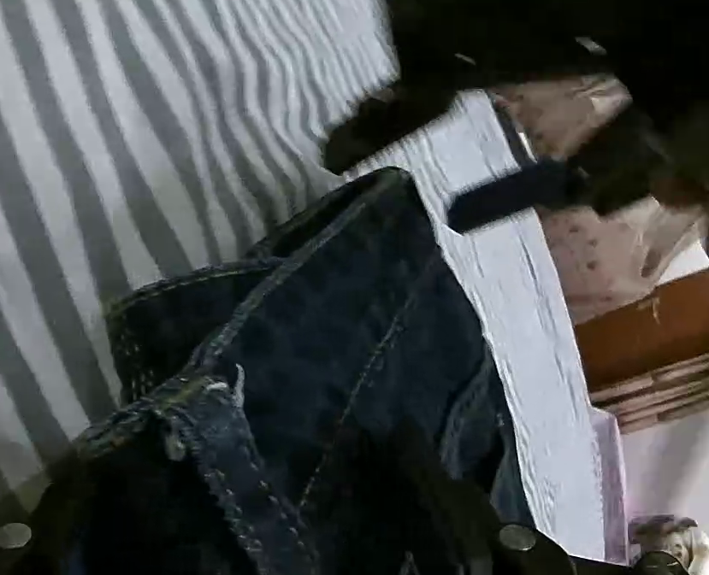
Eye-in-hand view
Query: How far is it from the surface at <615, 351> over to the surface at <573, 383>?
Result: approximately 302.6 cm
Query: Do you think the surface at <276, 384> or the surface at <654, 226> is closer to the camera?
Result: the surface at <276, 384>
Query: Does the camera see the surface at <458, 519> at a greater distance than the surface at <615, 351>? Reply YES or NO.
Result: NO
